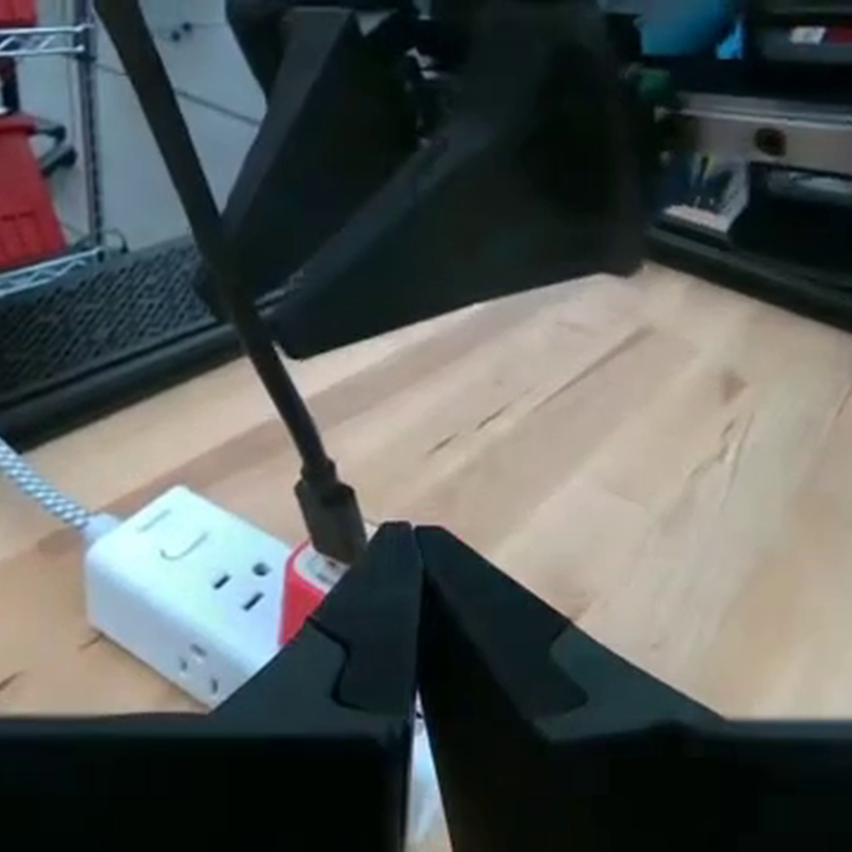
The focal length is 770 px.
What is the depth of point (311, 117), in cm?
17.8
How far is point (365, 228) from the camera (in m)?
0.150
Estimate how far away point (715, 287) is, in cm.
59.5
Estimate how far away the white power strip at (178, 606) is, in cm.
25.4
